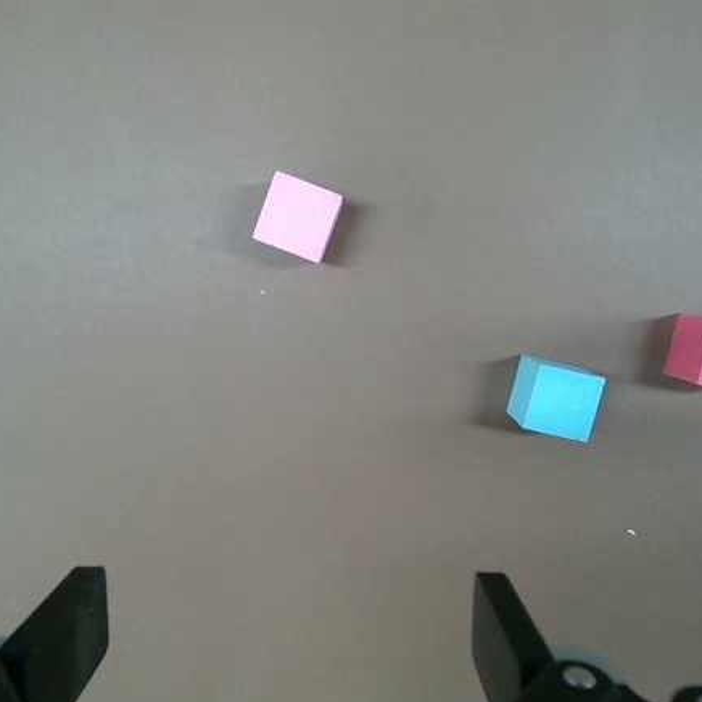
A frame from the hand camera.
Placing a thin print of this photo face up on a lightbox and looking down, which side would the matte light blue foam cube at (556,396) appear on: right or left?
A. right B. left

A

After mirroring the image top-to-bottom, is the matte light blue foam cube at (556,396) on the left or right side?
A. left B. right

B

